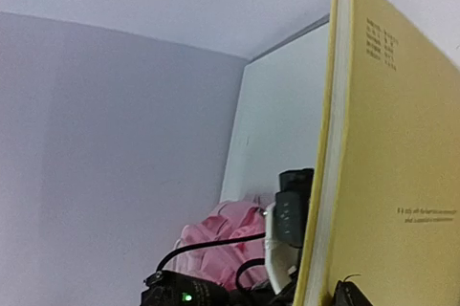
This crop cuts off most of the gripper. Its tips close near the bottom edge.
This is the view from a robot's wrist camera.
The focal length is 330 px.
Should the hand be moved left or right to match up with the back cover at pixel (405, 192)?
right
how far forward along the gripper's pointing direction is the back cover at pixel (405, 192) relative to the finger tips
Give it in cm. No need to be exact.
4 cm
